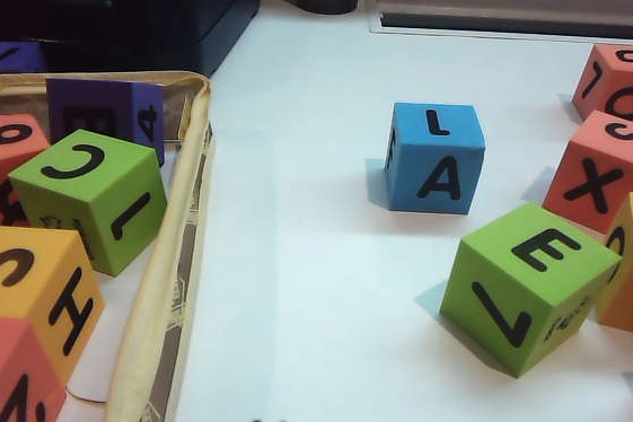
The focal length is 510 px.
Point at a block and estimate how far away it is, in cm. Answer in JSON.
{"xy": [434, 160], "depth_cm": 30.0}
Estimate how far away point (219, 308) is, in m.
0.260
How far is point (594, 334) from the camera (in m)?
0.257
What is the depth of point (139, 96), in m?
0.303
